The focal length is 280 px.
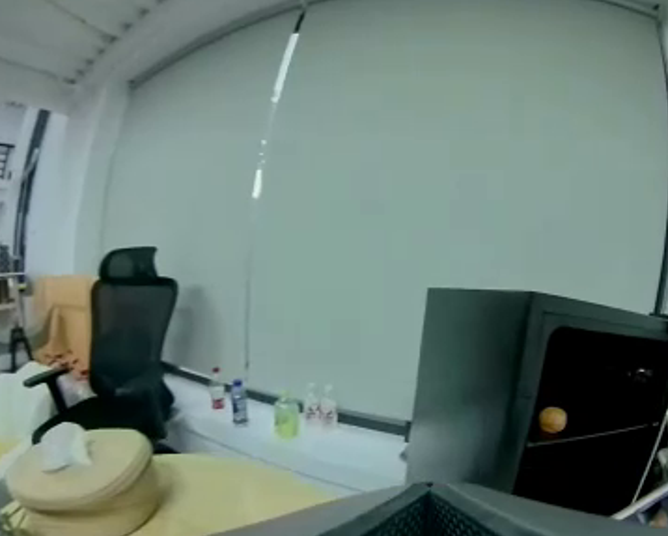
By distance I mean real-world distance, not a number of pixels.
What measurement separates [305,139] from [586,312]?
4.363 feet

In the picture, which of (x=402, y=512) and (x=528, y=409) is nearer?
(x=402, y=512)

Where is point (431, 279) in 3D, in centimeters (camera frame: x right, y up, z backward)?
(35.6, -3.2, -101.1)

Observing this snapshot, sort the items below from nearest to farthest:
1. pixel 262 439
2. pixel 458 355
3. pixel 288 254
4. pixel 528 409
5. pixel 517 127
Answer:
pixel 528 409 → pixel 458 355 → pixel 517 127 → pixel 262 439 → pixel 288 254

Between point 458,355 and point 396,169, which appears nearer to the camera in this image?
point 458,355

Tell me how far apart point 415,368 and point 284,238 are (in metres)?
0.80

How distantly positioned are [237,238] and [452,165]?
3.351ft

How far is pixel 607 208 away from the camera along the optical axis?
74.0 cm

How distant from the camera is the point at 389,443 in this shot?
986 mm

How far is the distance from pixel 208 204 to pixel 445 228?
1230mm

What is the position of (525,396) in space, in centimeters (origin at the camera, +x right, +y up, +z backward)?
(19.9, -13.1, -23.0)

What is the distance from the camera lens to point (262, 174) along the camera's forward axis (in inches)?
56.06

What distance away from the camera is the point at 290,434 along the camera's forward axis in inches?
42.17

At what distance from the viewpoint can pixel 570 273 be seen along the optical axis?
0.78 metres

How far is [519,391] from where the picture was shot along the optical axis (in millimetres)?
232

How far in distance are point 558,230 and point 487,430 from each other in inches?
35.15

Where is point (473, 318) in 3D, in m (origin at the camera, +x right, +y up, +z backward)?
(0.193, -0.065, -0.360)

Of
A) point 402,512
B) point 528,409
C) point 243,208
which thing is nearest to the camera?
point 402,512

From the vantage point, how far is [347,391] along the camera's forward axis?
1.13 m

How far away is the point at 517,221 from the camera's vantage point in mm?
890

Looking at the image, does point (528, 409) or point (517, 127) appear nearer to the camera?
point (528, 409)

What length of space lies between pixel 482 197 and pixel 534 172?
0.722 ft

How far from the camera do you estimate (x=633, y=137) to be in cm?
70.6
